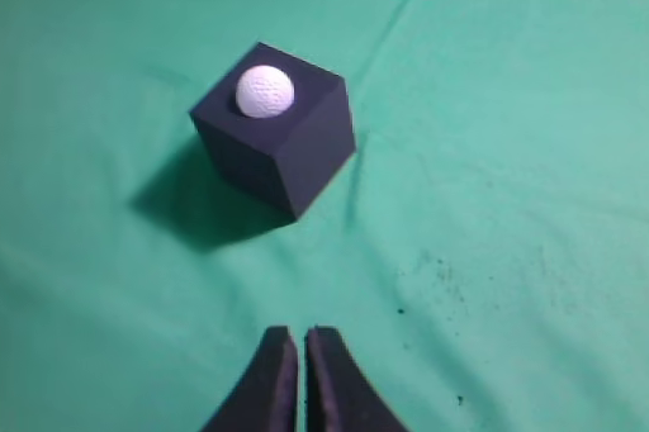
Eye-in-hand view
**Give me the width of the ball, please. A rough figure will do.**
Close to 4 centimeters.

